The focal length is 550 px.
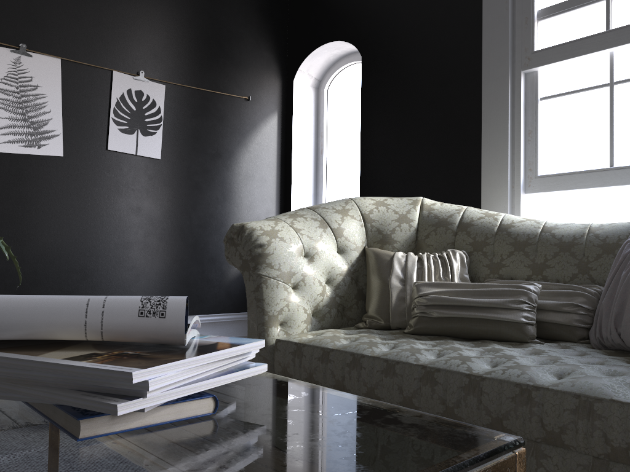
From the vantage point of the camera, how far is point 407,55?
3967 mm

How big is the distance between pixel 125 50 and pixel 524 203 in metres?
2.94

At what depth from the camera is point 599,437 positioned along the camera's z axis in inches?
54.2

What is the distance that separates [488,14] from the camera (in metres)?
3.34

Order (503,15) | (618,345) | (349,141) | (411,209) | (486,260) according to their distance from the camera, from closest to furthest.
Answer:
(618,345) → (486,260) → (411,209) → (503,15) → (349,141)

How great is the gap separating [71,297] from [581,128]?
3058mm

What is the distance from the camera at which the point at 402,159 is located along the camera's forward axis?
13.0 feet

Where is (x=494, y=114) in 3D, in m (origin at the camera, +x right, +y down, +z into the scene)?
(1.09, -0.80, 3.29)

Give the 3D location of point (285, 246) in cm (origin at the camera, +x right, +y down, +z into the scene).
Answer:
(-14, 0, 255)

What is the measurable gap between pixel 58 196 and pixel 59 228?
0.71 ft

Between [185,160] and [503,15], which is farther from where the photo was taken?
[185,160]

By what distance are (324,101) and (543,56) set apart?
2294 millimetres

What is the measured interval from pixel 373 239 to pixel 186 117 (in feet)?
7.09

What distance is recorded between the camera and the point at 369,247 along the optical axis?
2.82 m

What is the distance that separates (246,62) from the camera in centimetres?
467

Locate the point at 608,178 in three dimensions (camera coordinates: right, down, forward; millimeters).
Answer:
(1550, -362, 2885)

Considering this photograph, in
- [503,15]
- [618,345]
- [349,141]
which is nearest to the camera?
[618,345]

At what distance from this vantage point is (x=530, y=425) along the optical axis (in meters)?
1.51

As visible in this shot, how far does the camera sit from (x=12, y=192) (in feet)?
11.3

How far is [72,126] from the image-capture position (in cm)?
368

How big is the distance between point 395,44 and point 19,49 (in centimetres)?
255

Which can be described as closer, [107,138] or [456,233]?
[456,233]
